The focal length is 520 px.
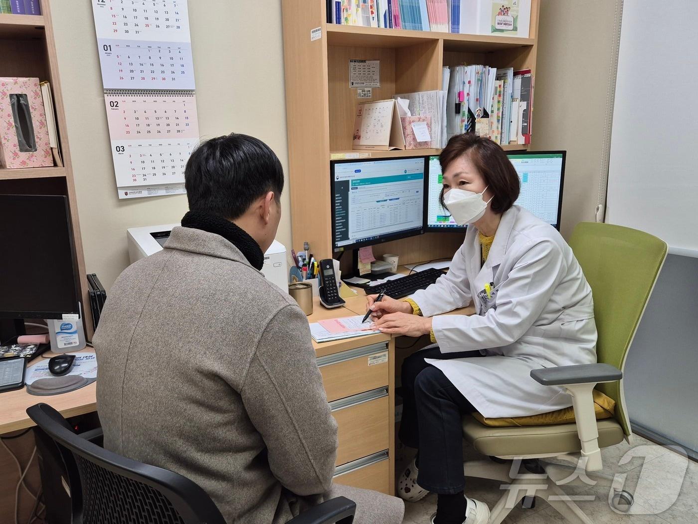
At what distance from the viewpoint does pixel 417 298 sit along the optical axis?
1978mm

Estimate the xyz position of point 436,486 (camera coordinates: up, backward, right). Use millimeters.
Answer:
(-717, -1655, 279)

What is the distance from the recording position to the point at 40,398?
4.44ft

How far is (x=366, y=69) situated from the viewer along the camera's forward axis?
2.35 m

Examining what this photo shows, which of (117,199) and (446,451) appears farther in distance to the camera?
(117,199)

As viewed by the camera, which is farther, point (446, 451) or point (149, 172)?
point (149, 172)

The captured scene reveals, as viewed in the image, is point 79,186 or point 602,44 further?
point 602,44

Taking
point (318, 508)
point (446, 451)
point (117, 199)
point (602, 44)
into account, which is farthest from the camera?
point (602, 44)

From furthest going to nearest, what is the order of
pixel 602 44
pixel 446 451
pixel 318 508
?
pixel 602 44 → pixel 446 451 → pixel 318 508

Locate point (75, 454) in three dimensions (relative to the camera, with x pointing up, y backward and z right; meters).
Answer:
(-0.34, -0.91, -0.48)

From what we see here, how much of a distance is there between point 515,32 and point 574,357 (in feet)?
5.10

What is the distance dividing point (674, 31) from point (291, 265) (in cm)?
185

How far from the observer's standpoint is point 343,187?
6.85ft

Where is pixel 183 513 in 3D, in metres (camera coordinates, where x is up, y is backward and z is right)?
(-0.37, -0.76, -0.24)

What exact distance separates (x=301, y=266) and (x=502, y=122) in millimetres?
1239

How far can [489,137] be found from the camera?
2453mm

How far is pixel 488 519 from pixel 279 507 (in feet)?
3.34

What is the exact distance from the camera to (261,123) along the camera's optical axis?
2.21 meters

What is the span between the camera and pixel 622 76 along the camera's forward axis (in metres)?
2.31

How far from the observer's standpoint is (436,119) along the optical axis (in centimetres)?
224

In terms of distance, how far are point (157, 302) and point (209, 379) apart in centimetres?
17

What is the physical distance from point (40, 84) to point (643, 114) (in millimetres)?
2310

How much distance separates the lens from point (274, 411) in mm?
902
